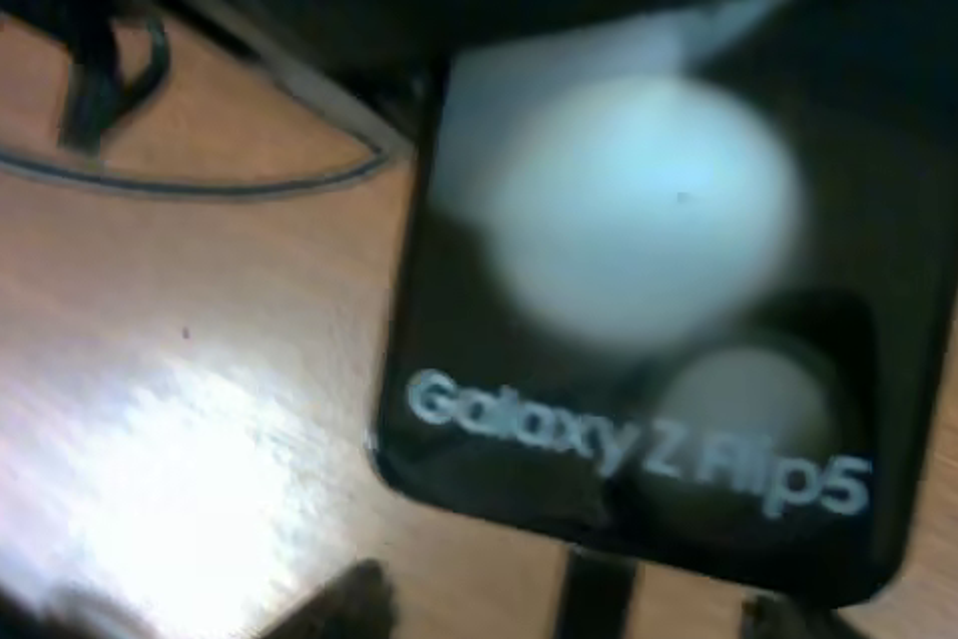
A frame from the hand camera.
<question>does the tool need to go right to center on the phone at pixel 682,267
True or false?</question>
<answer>true</answer>
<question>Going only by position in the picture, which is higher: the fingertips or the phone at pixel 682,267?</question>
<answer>the phone at pixel 682,267</answer>
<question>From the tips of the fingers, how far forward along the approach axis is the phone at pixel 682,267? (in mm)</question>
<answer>6</answer>
